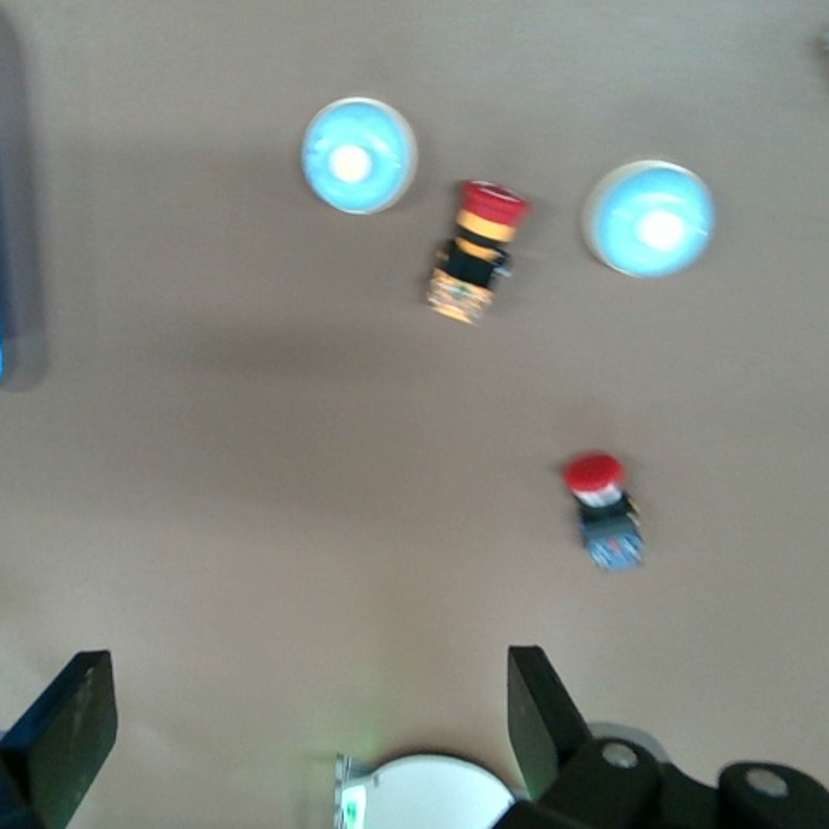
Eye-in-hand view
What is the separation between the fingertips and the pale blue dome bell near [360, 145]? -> 28.2 cm
